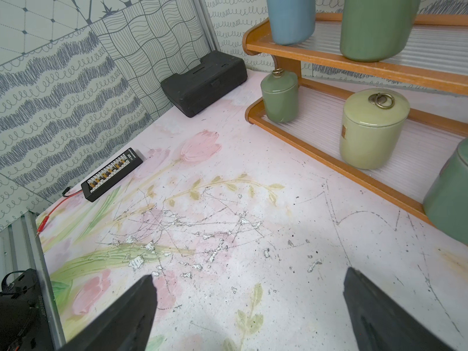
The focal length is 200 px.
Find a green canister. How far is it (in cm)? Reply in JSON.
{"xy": [279, 84], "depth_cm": 38.0}
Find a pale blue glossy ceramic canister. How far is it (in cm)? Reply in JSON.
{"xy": [291, 13], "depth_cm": 29.9}
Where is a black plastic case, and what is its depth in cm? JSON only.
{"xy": [194, 89], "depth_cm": 54.4}
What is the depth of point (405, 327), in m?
0.060
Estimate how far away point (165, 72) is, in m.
0.651
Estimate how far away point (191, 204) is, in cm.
38.4
